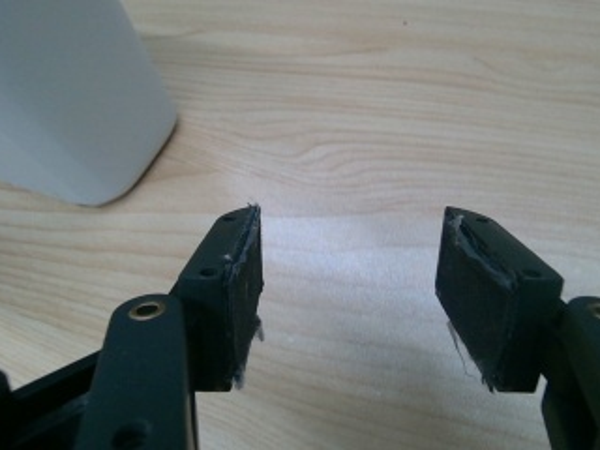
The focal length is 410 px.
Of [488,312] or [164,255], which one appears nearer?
[488,312]

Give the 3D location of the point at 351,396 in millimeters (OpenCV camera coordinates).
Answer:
(17, 55, 130)

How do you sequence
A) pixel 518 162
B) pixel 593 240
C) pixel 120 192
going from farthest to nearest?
pixel 120 192 → pixel 518 162 → pixel 593 240

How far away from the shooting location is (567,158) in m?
0.16

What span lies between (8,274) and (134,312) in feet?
0.48

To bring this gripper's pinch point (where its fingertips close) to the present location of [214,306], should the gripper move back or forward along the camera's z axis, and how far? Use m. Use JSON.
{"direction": "back", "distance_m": 0.037}

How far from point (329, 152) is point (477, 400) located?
0.370 feet

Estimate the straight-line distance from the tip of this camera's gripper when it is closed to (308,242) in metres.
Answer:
0.05

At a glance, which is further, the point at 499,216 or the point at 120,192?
the point at 120,192

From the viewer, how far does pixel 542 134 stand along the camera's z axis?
167mm

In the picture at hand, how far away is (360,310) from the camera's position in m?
0.14

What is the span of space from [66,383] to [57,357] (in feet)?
0.35

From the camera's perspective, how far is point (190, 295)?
0.244 ft

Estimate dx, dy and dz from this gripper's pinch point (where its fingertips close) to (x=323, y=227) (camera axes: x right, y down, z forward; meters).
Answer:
(-0.004, -0.005, 0.051)

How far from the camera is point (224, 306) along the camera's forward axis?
75 millimetres

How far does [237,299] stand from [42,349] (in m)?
0.12

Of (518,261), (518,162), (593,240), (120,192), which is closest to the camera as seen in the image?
(518,261)

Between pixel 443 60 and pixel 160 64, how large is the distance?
0.16m

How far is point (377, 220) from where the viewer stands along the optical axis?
16.1 centimetres

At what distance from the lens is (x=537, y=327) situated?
0.234ft

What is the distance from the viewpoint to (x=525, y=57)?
7.53 inches

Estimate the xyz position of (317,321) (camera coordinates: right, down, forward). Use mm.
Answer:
(6, 34, 144)

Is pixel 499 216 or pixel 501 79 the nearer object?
pixel 499 216

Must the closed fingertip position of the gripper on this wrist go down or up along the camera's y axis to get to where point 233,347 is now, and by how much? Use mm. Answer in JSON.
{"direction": "down", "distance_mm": 17}

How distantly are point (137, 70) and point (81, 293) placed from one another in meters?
0.09

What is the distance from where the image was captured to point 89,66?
15.0 centimetres

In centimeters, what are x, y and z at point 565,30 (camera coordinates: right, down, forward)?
(13.2, -9.7, 19.6)
